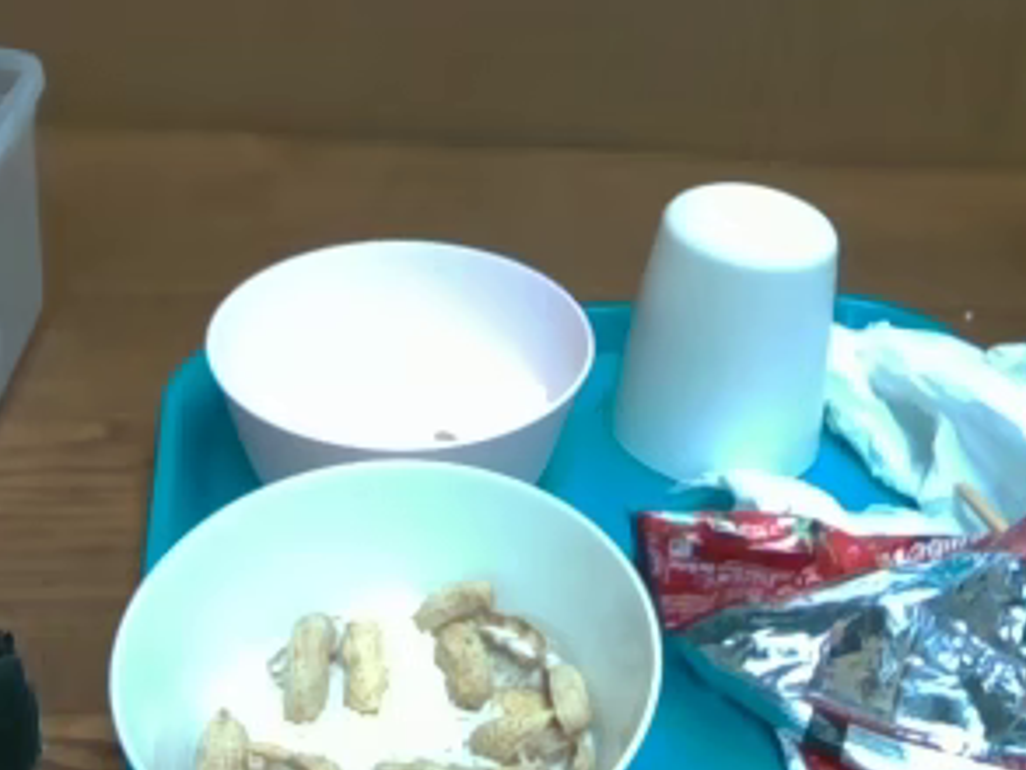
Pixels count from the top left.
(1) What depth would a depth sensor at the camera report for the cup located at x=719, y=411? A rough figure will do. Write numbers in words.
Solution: Thirty-six centimetres
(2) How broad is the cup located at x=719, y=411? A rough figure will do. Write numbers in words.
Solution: Six centimetres
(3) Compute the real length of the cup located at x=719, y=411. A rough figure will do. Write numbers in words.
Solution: Ten centimetres
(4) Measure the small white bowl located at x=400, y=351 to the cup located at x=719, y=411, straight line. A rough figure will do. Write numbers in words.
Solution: Twelve centimetres
